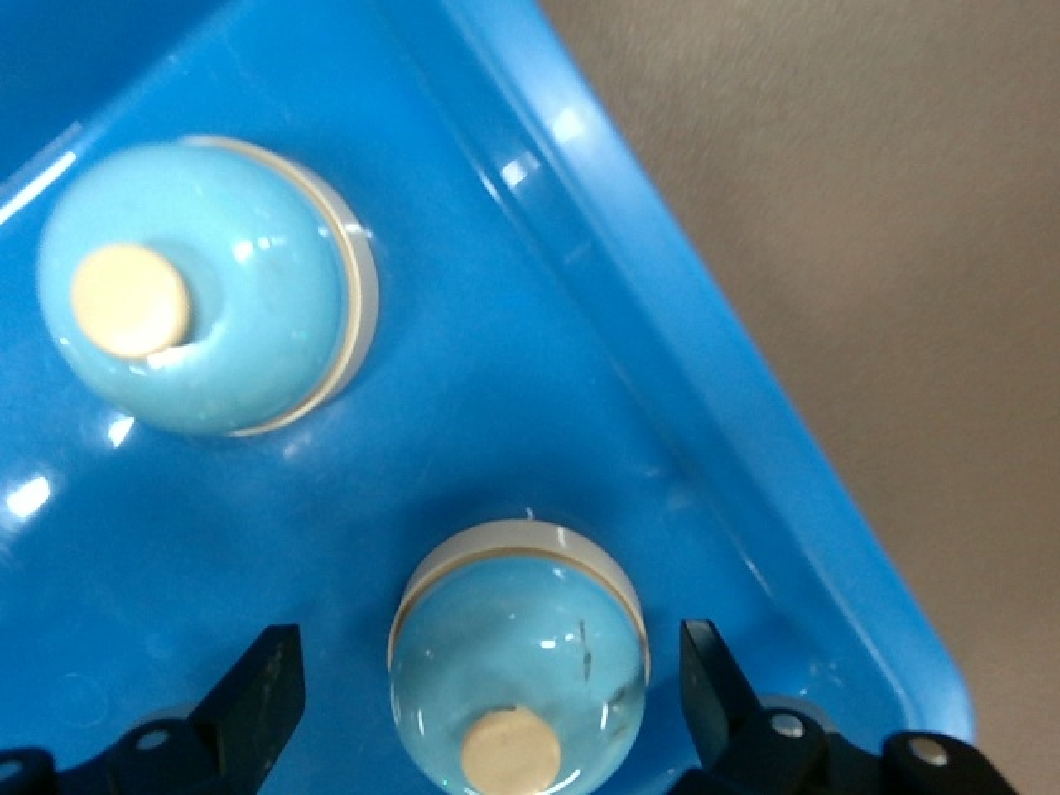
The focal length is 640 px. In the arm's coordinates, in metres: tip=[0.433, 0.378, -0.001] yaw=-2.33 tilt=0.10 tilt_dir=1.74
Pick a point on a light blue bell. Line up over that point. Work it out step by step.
Light blue bell: at (519, 655)
Where the gripper would land: (491, 633)
Gap right in the picture: about 0.009 m
Gap up in the picture: about 0.014 m, ignoring height (the point only appears below the landing spot because of the viewpoint)
Picture right, in the arm's axes = (cos(yaw), sin(yaw)) = (cos(-2.33), sin(-2.33)) = (-0.688, -0.725)
Picture up, in the arm's axes = (-sin(yaw), cos(yaw)) = (0.725, -0.688)
Move = gap right * picture right + gap up * picture up = 0.009 * (-0.688, -0.725) + 0.014 * (0.725, -0.688) = (0.004, -0.016) m
Goal = tip + move = (0.433, 0.378) + (0.004, -0.016) = (0.437, 0.362) m
Length of the move = sqrt(0.004^2 + (-0.016)^2) = 0.016 m
Lined up to begin with (within 0.02 m)? 0.016 < 0.02, so yes
